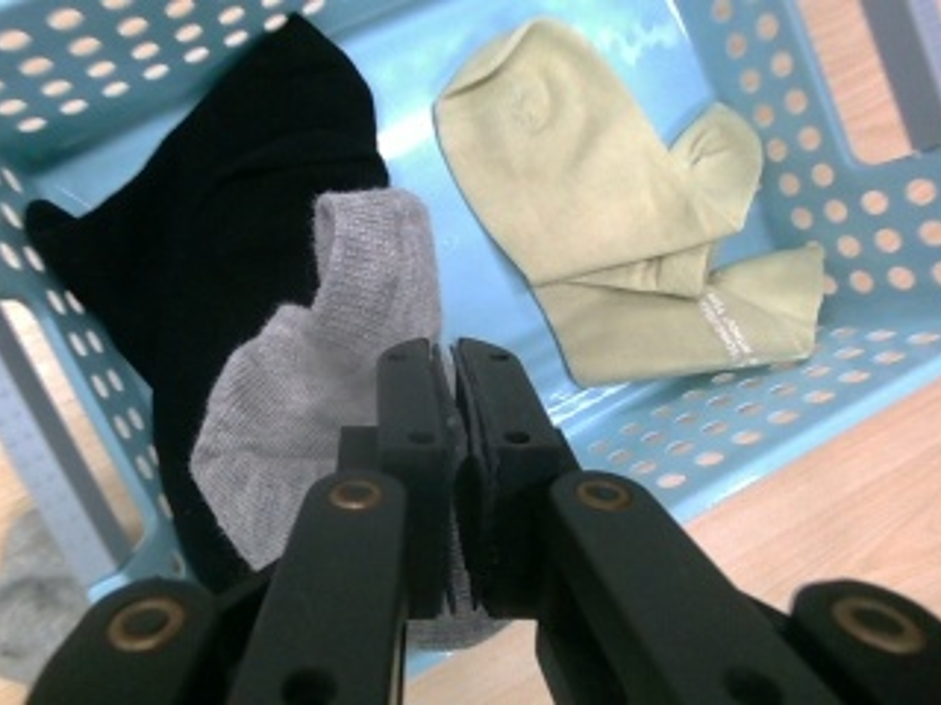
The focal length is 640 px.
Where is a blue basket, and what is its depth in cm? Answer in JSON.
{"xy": [7, 101], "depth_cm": 19.2}
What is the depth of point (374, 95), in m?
0.248
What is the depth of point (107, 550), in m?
0.165
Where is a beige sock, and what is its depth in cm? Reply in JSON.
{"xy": [604, 210], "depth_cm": 25.4}
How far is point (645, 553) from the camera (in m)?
0.062
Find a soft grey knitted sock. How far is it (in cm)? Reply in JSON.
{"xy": [36, 600], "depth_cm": 21.5}
